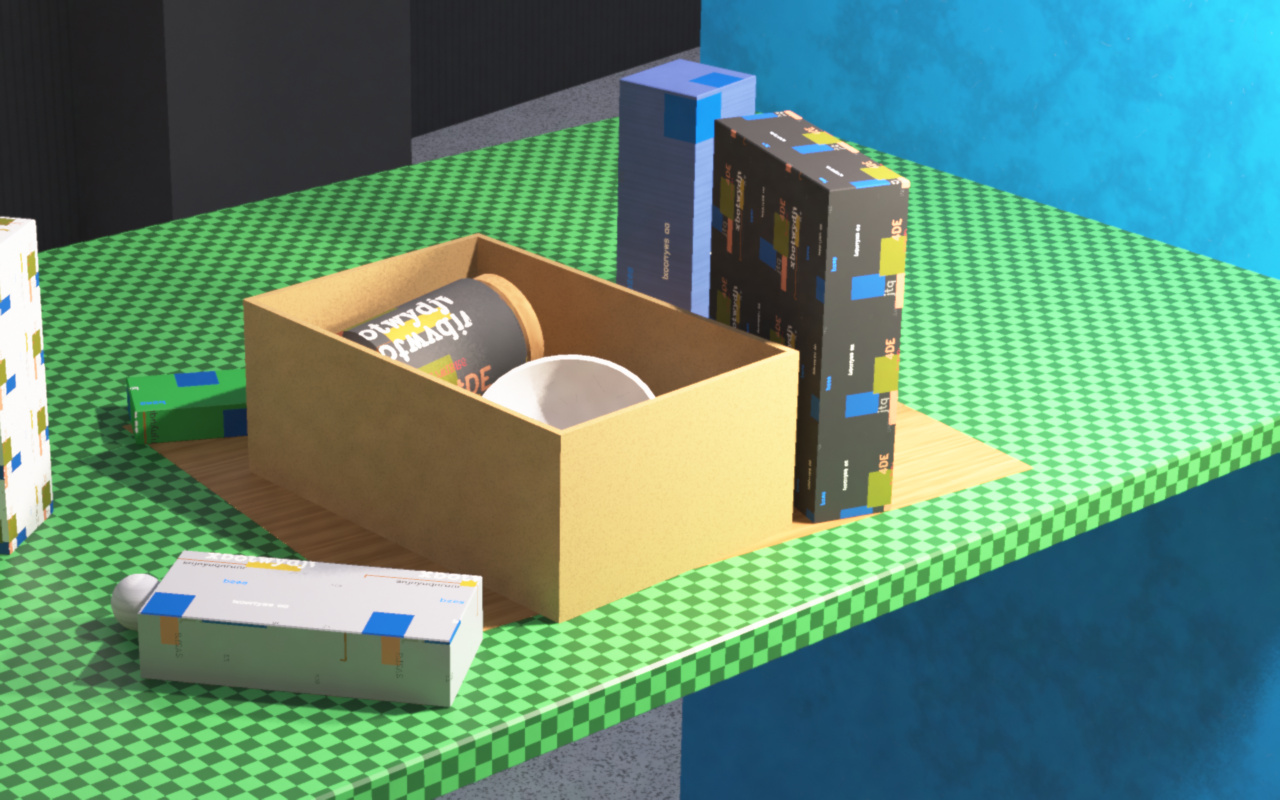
**Question:** If I'm looking through this camera, how far away is the box at <816, 293>? Answer in a sentence.
**Answer:** It's roughly 1.77 metres from the lens.

**Question:** What distance is the point at <481, 403> from the camera at? Answer in a sentence.
**Answer:** I'd estimate 1.69 metres.

**Question:** What's the camera's distance to the point at <1173, 314>? Tell me briefly.
**Answer:** Approximately 2.19 metres.

**Question:** Pick the nearer of the point at <696, 153> and the point at <819, 653>. Tell me briefly.
**Answer:** The point at <696, 153>, by the look of it.

**Question:** Find the depth of the point at <474, 681>. Answer in a sentence.
**Answer:** It's 1.62 metres away.

